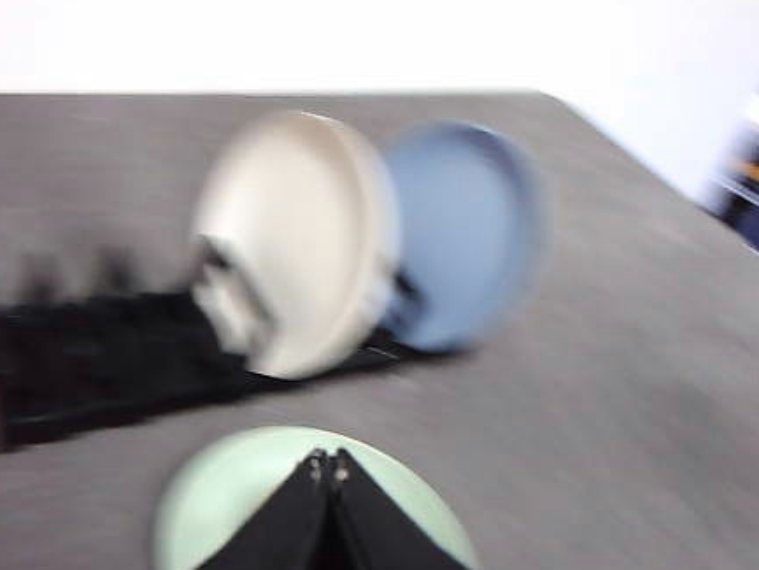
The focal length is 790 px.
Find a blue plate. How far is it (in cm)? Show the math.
Location: (465, 227)
Endpoints: (460, 350), (462, 124)
Span in pixels = √((462 - 460)² + (350 - 124)²) = 226 px
Actual span ≈ 19.7 cm
Distance = focal length · actual span / span in pixels = 790 · 19.7 / 226 = 68.9 cm
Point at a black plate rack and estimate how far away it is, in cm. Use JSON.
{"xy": [88, 360], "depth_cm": 58.0}
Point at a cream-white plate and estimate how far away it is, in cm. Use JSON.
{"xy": [290, 235], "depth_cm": 63.6}
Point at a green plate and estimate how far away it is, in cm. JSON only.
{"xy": [209, 498], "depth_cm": 52.8}
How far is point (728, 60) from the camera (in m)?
1.461
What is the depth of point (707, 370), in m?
0.800
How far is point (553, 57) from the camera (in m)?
1.237
